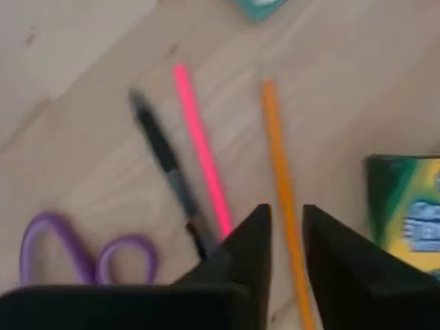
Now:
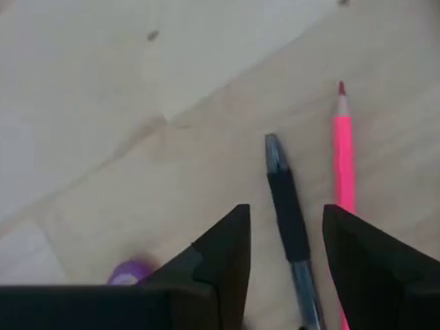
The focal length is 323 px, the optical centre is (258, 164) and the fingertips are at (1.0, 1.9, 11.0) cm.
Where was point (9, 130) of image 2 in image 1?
out of view
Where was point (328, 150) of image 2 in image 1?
[174, 94]
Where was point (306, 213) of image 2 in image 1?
[170, 140]
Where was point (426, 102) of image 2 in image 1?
[227, 50]
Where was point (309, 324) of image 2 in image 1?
[192, 219]
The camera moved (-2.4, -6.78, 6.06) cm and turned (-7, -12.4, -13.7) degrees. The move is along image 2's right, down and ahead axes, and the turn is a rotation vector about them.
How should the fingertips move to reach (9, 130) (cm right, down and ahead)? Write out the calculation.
Match in image 1: out of view, so can't triangulate
Depth by eye ≈ 16.1 cm
Right of the camera ≈ -12.6 cm
Down from the camera ≈ -1.7 cm
Offset = (right, down, depth) − fingertips = (-12.6, -1.7, 16.1) − (1.0, 1.9, 11.0) = (-13.6, -3.6, 5.1) cm
Between the fingers? no
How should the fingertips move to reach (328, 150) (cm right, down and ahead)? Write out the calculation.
Match in image 1: (174, 94)
Lens distortion: small
Corrected for the turn = (174, 94) rotated by (7, 12.4, 13.7) degrees = (267, 44)
Disparity in y = 44 − 150 = -106 px
Pixels from centre = 44 − 164 = -120 px
Depth = (focal length × move down − pixels from centre × move ahead) / disparity = (323 × (-6.78) − (-120) × 6.06) / (-106) = (-2189.94 − (-727.2)) / (-106) = -1462.74 / (-106) = 13.8 cm
Right of the camera = (x − centre x) × depth / focal length = (328 − 258) × 13.8 / 323 = 3.0 cm
Down from the camera = (y − centre y) × depth / focal length = (150 − 164) × 13.8 / 323 = -0.6 cm
Offset = (right, down, depth) − fingertips = (3.0, -0.6, 13.8) − (1.0, 1.9, 11.0) = (2.0, -2.5, 2.8) cm
Between the fingers? no
